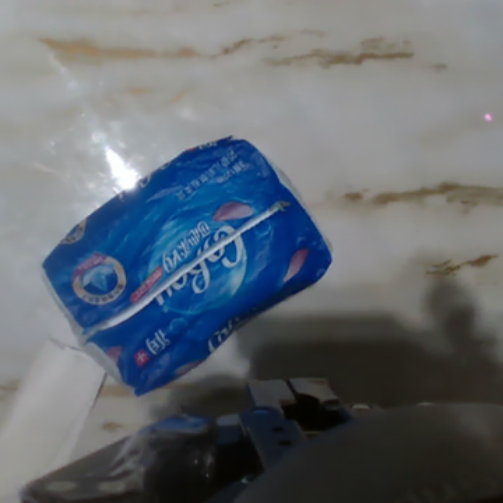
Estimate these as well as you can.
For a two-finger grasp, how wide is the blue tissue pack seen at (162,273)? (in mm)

102 mm

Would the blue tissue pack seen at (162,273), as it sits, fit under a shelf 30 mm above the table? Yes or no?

no

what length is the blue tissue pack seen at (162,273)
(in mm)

146 mm

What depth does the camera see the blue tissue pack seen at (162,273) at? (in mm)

350 mm

